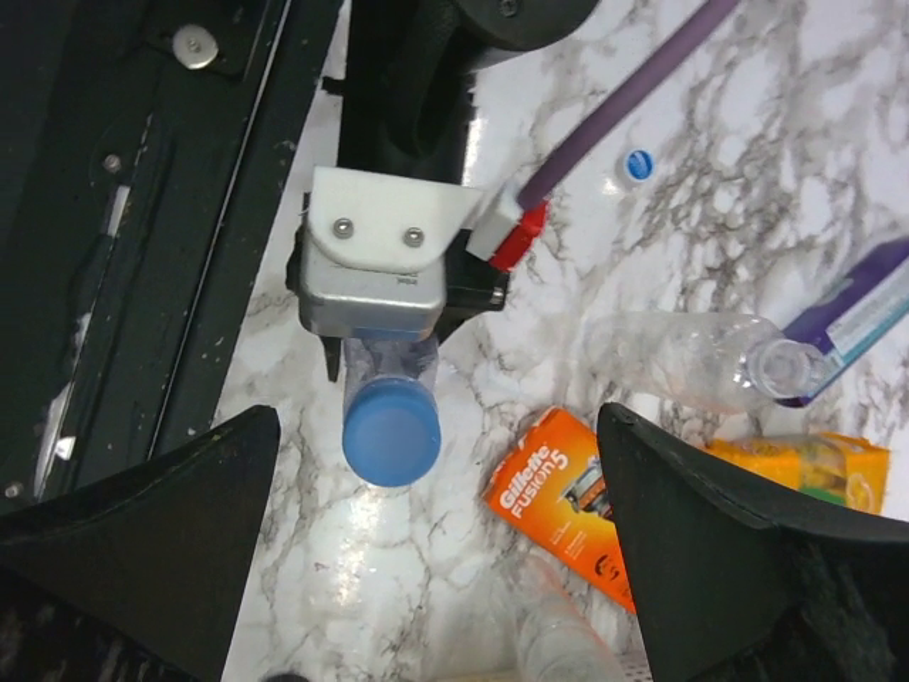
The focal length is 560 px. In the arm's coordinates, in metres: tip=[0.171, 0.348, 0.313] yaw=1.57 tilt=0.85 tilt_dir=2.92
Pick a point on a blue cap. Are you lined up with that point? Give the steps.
Blue cap: pixel (392, 434)
Spot straight below the gripper: (416, 401)
Offset right in the picture ≈ -0.008 m
Offset up in the picture ≈ -0.010 m
Picture right, in the arm's axes = (cos(yaw), sin(yaw)) = (cos(1.57), sin(1.57)) = (0.001, 1.000)
Picture up, in the arm's axes = (-sin(yaw), cos(yaw)) = (-1.000, 0.001)
Move = offset right · picture right + offset up · picture up = -0.008 · (0.001, 1.000) + (-0.010) · (-1.000, 0.001) = (0.010, -0.008) m
Target = tip + move = (0.171, 0.348) + (0.010, -0.008) = (0.181, 0.340) m
Distance to move = √(0.010² + (-0.008)²) = 0.013 m
Lined up (within 0.02 m)? 0.013 < 0.02, so yes
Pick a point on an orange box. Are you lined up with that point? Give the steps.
Orange box: pixel (547, 489)
Spot straight below the gripper: (416, 401)
Offset right in the picture ≈ 0.147 m
Offset up in the picture ≈ -0.116 m
Picture right, in the arm's axes = (cos(yaw), sin(yaw)) = (cos(1.57), sin(1.57)) = (0.001, 1.000)
Picture up, in the arm's axes = (-sin(yaw), cos(yaw)) = (-1.000, 0.001)
Move = offset right · picture right + offset up · picture up = 0.147 · (0.001, 1.000) + (-0.116) · (-1.000, 0.001) = (0.116, 0.147) m
Target = tip + move = (0.171, 0.348) + (0.116, 0.147) = (0.287, 0.495) m
Distance to move = √(0.116² + 0.147²) = 0.187 m
Lined up (within 0.02 m)? 0.187 ≥ 0.02, so no
